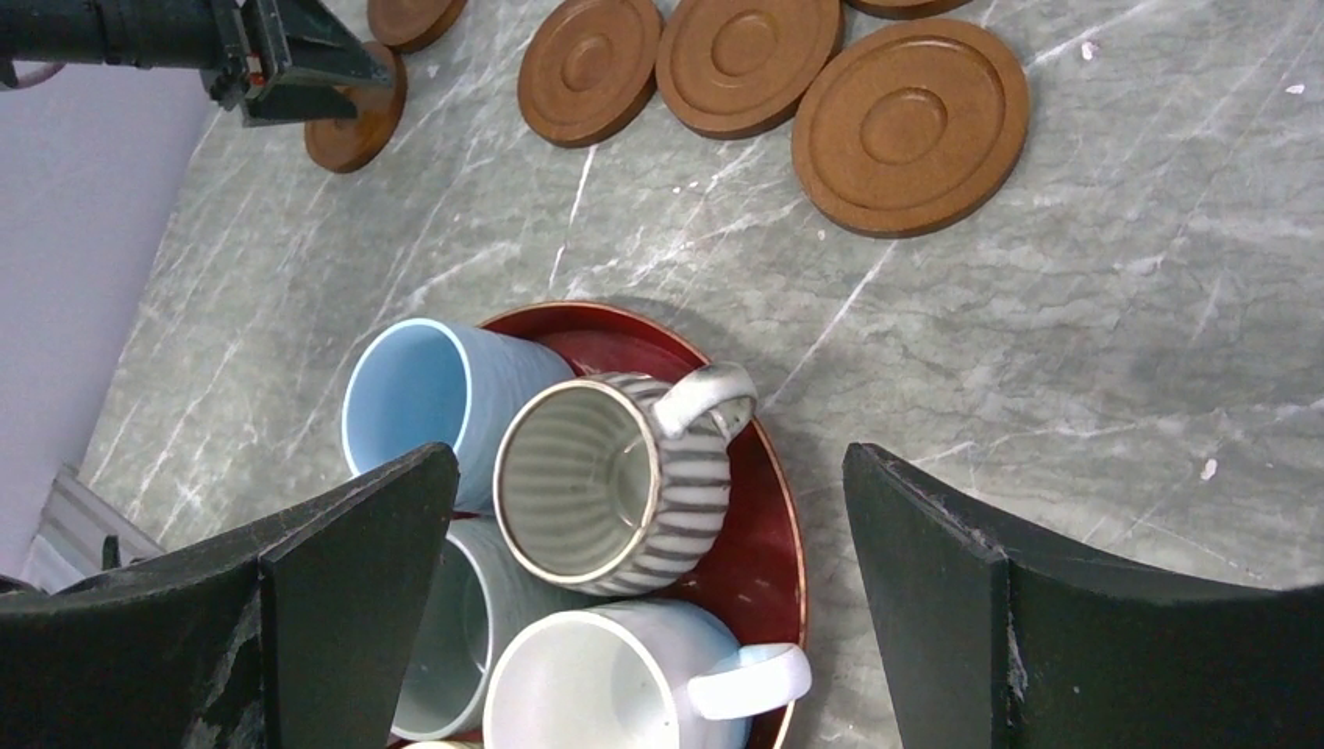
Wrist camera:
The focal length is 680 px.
As the crow flies, the light blue mug seen at column 480, row 362 to the coaster seen at column 912, row 120 is 9.4 inches.
The true width of the ribbed grey-white mug seen at column 614, row 464 is 4.1 inches.
From where the picture was taken, the red tray seen at column 747, row 581 is about 12.7 inches away.
